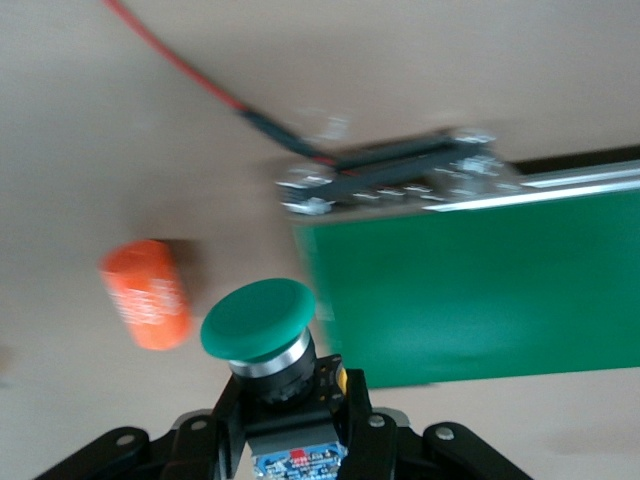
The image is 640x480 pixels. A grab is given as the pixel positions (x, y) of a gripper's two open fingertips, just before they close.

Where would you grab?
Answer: [[106, 284], [212, 293]]

